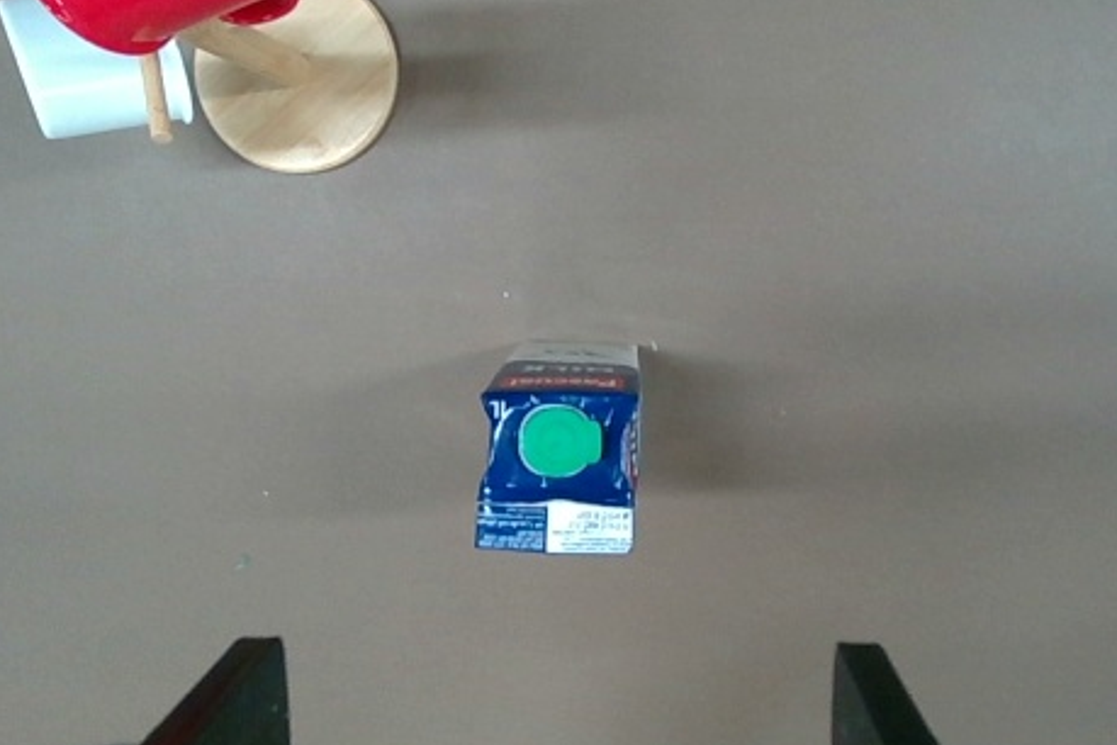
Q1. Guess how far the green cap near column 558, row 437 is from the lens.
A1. 42.1 cm

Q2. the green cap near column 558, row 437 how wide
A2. 3.7 cm

